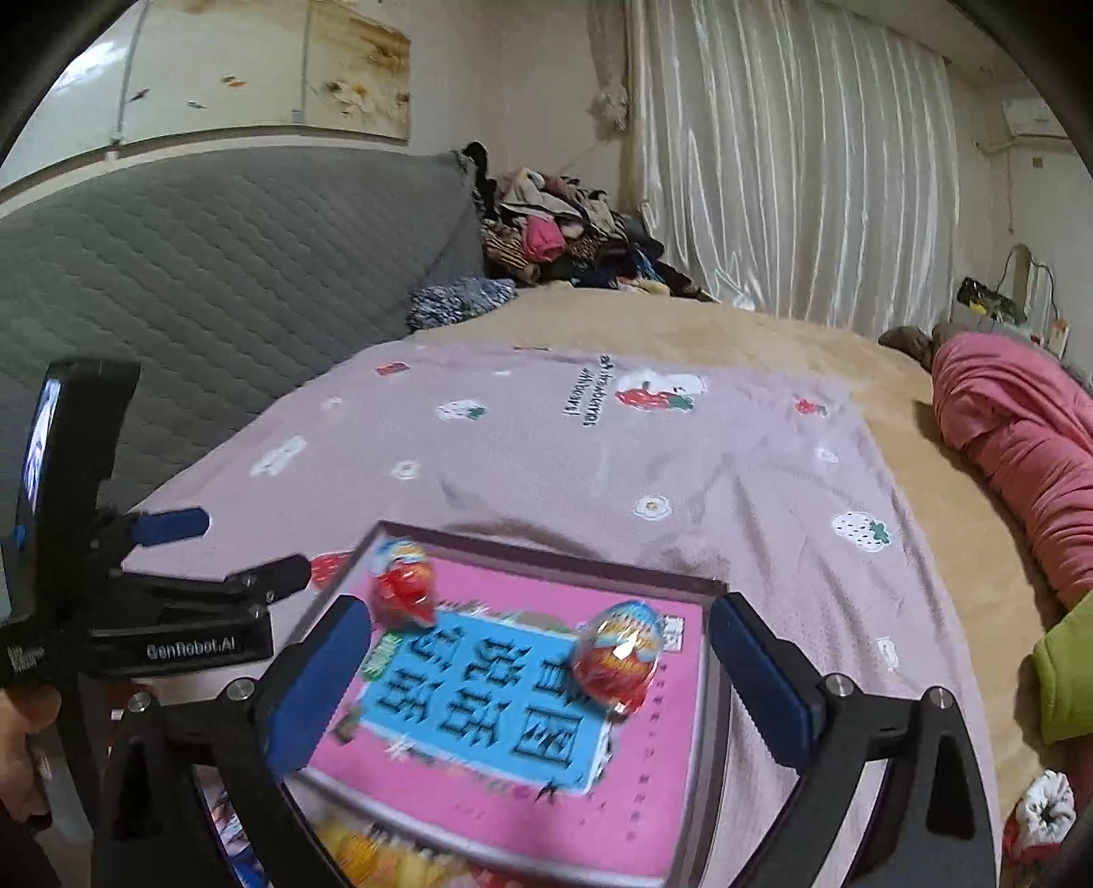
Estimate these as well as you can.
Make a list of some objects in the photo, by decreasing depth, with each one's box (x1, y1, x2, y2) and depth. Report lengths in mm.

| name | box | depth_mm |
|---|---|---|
| clothes pile | [462, 142, 702, 299] | 1457 |
| pink strawberry blanket | [126, 340, 995, 885] | 408 |
| red wrapped candy egg | [372, 538, 437, 628] | 284 |
| red wrapped candy egg | [572, 601, 664, 716] | 234 |
| pink book in tray | [306, 557, 706, 888] | 231 |

